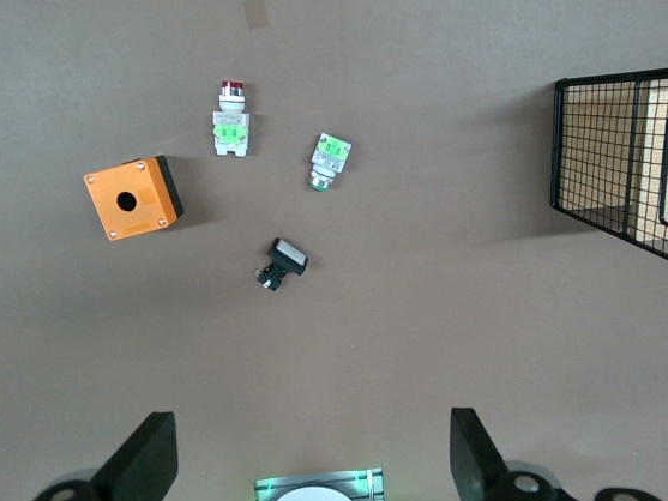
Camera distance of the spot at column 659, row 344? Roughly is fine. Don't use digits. Six hundred fifty-seven millimetres.
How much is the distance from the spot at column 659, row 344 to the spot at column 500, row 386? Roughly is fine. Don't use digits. Two hundred thirty-six millimetres.
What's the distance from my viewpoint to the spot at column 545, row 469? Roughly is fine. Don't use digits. Seven hundred nineteen millimetres.
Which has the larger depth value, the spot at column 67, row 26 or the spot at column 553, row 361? The spot at column 553, row 361.
